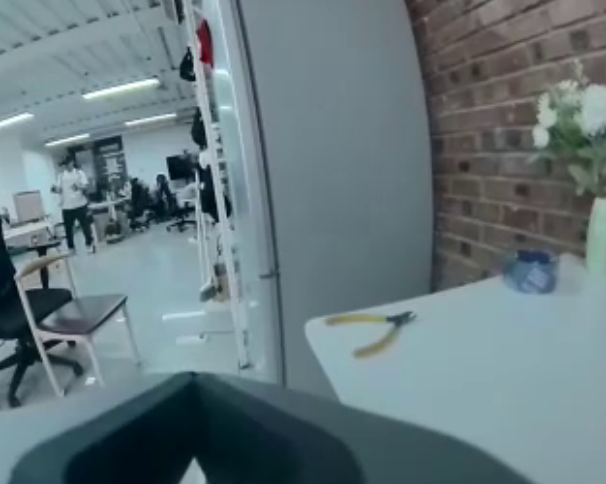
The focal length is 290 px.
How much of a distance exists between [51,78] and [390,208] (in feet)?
13.864

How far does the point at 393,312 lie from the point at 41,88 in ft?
14.677

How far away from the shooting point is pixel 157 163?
344.9 centimetres

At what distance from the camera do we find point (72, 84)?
8.765ft

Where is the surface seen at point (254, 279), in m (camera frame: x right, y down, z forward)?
(-0.135, 0.109, 0.830)

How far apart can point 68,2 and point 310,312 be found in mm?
3263

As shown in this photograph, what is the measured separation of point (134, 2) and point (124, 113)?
4.718 ft

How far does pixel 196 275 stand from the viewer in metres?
2.500

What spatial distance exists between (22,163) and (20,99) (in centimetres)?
89.5

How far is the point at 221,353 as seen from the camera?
146.5cm

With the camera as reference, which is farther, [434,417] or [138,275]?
[138,275]

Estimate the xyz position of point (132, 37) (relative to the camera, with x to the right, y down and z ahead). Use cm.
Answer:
(-186.8, -251.1, 264.1)

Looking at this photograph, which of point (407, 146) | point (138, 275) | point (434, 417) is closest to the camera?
point (434, 417)

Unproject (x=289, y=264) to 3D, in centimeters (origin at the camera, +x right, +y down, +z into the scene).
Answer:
(-3.4, 5.8, 77.0)

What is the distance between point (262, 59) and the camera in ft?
2.089

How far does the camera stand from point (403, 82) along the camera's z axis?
77.8cm

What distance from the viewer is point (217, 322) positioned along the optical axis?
1.771m

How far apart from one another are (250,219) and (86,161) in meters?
3.636

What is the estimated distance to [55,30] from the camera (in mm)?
1878

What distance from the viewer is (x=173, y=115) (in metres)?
3.390

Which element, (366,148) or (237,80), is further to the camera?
(366,148)

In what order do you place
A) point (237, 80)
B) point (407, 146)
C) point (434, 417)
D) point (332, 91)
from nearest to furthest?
1. point (434, 417)
2. point (237, 80)
3. point (332, 91)
4. point (407, 146)
